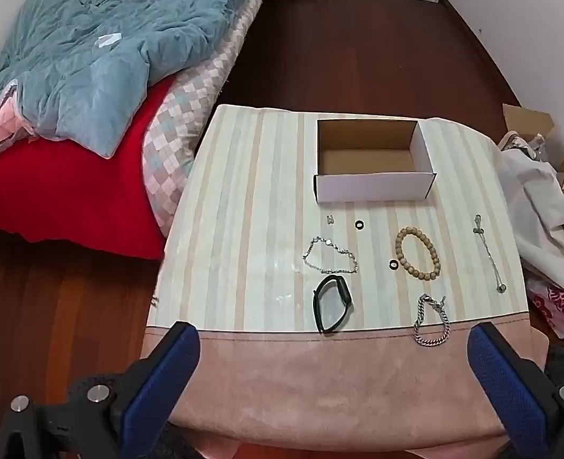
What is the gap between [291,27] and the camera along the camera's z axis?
171.9cm

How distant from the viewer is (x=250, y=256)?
0.488 metres

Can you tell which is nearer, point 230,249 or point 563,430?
point 563,430

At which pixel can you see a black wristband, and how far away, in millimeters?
[330, 304], 438 millimeters

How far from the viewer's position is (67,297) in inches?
38.98

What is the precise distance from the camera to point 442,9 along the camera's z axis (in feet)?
5.999

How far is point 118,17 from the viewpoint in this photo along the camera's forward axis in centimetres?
91.4

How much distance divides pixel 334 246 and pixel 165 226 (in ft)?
1.289

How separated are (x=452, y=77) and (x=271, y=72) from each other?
36.14 inches

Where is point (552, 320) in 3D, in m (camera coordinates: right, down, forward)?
(0.784, 0.279, 0.688)

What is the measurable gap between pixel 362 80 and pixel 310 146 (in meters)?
1.008

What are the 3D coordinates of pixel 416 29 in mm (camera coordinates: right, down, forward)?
(796, -1266, 1637)

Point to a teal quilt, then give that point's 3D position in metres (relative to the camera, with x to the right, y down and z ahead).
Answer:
(84, 43), at (-0.718, -0.629, 0.847)

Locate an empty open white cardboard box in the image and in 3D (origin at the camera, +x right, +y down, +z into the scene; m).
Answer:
(372, 187), at (0.138, -0.064, 0.479)

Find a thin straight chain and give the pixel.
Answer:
[487,254]

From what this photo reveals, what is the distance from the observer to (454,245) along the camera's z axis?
0.454m

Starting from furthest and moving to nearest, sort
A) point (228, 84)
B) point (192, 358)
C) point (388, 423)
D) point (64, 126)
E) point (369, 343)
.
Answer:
point (228, 84) > point (64, 126) > point (369, 343) > point (388, 423) > point (192, 358)

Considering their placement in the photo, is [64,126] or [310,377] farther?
[64,126]

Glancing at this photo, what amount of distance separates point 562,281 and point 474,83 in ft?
3.841

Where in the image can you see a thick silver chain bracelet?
[430, 320]

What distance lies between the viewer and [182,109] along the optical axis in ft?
2.194

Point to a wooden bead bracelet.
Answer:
(417, 254)

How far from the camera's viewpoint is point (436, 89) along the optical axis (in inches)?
51.59
